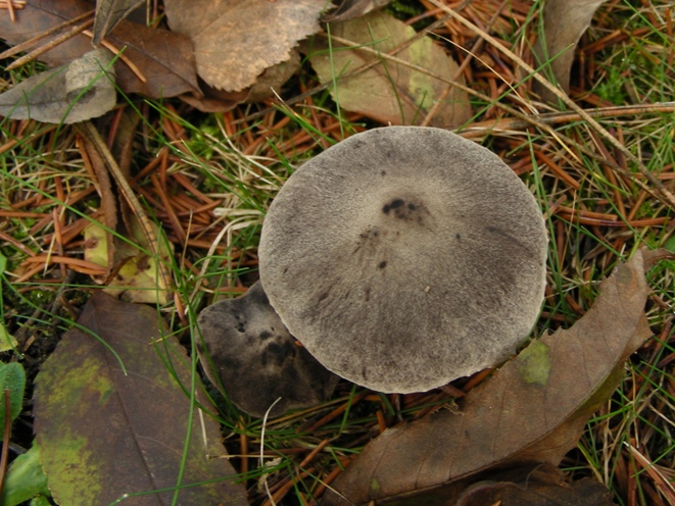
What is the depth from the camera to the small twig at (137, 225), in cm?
29.2
